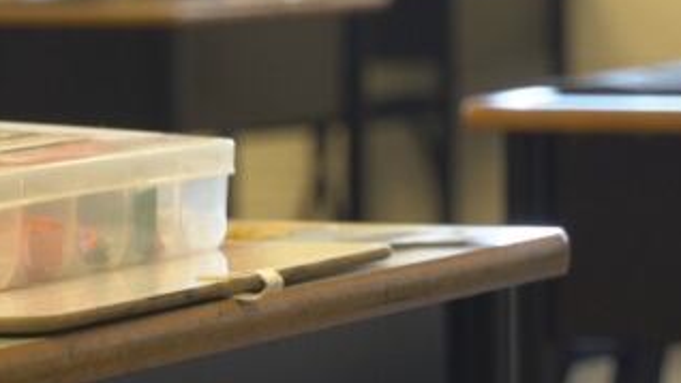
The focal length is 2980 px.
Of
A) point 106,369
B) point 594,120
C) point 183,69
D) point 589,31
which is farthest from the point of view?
point 589,31

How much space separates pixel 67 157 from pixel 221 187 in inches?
4.9

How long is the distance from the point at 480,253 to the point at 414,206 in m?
4.68

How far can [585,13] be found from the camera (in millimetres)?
5975

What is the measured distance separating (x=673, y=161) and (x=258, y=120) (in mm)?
2458

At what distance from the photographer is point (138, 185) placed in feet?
4.54

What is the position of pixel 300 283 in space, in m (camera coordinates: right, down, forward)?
(-0.02, 0.04, 1.38)

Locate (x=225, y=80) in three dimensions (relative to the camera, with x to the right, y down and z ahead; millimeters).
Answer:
(-180, -175, 4693)

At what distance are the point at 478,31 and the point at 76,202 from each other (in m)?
4.23

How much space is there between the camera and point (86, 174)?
1338 mm

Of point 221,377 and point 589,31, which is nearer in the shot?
point 221,377

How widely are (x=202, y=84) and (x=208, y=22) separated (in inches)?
3.8

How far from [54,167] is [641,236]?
118 centimetres

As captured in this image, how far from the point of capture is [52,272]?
4.34ft

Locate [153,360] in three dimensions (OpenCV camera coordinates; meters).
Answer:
(-0.08, 0.07, 1.24)

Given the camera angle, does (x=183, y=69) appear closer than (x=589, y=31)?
Yes

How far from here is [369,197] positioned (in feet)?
20.1

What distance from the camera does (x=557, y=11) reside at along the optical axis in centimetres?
590

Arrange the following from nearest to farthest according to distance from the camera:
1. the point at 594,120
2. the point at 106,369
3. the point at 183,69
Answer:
1. the point at 106,369
2. the point at 594,120
3. the point at 183,69

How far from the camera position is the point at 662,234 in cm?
243

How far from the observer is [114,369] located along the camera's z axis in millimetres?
1214

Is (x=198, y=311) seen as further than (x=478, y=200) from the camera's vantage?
No

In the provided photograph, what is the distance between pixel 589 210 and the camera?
244 centimetres
